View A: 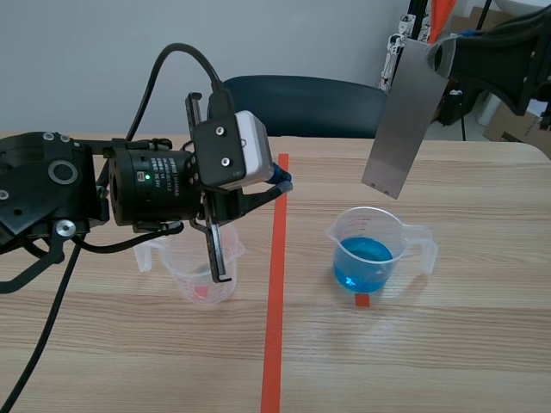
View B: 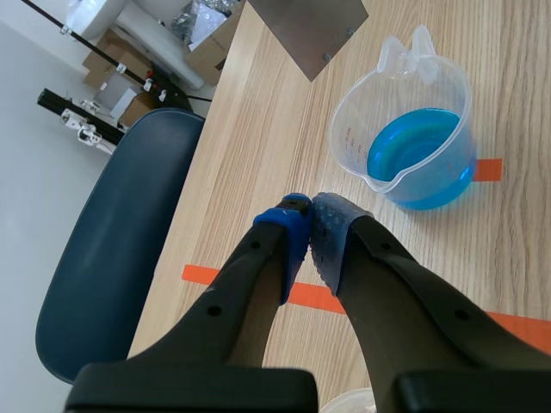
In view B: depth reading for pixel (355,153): 10.4 inches
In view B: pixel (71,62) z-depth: 92.4 inches
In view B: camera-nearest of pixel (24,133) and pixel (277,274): pixel (277,274)
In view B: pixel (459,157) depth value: 8.1 inches
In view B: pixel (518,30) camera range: 10.9 inches
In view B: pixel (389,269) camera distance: 3.2 inches
